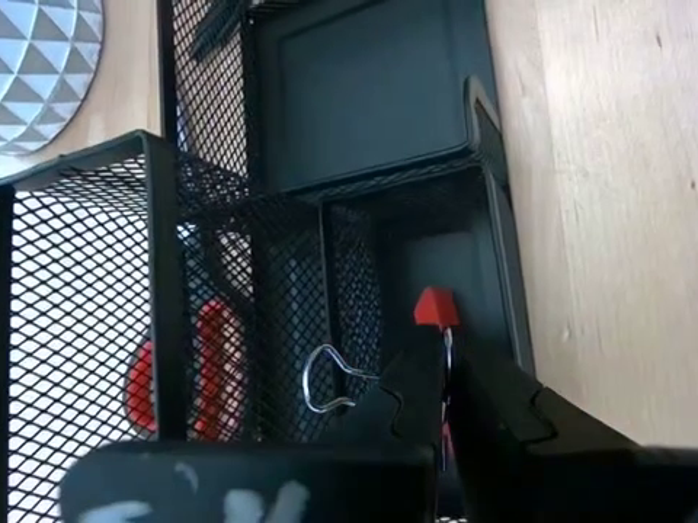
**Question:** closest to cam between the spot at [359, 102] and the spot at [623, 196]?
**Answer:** The spot at [623, 196], I think.

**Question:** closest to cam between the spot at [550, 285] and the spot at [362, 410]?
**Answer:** The spot at [362, 410], I think.

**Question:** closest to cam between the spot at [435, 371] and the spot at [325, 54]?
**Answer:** The spot at [435, 371], I think.

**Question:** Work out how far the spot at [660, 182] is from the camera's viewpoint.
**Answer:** 13.4 cm from the camera.

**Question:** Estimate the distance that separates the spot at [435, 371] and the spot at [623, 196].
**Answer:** 9.9 cm

